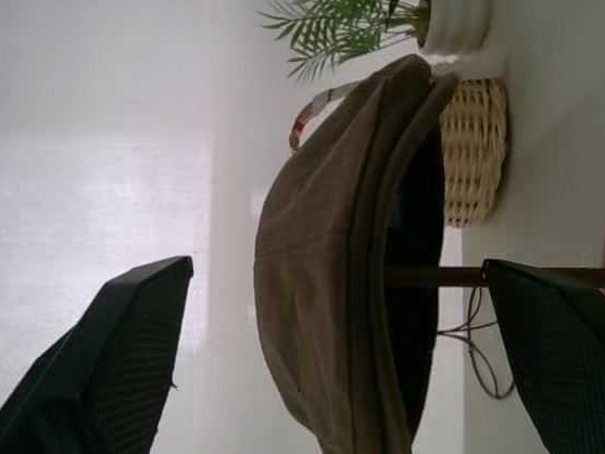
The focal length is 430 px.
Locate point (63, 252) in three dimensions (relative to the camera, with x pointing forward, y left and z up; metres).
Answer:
(0.800, 0.455, -0.049)

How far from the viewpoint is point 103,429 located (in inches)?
2.38

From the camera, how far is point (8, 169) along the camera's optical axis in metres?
0.810

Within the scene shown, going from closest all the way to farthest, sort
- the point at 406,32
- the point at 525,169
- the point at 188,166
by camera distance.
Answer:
1. the point at 525,169
2. the point at 406,32
3. the point at 188,166

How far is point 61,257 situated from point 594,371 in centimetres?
89.0

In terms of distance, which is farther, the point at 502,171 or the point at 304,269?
the point at 502,171

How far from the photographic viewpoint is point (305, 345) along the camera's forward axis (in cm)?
13.5

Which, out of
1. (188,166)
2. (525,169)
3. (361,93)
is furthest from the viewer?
(188,166)

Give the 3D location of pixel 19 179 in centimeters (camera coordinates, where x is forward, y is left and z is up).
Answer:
(80.9, 54.6, 9.1)

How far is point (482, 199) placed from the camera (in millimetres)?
516

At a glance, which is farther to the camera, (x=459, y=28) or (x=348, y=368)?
(x=459, y=28)

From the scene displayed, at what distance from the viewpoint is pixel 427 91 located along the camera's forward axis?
11.7cm

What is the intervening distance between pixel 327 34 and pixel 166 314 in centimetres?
59.4

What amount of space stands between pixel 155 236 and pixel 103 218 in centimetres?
10.6

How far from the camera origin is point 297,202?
0.151 metres

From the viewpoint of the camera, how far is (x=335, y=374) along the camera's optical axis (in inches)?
4.28

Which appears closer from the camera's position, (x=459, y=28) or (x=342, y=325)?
(x=342, y=325)

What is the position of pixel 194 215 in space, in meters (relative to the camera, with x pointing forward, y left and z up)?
(0.804, 0.203, 0.021)

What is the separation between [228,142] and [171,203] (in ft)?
0.519

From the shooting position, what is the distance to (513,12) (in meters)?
0.509

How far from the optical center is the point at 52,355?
62mm

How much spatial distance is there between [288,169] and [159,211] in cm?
68.4

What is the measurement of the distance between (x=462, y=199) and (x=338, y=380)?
459mm
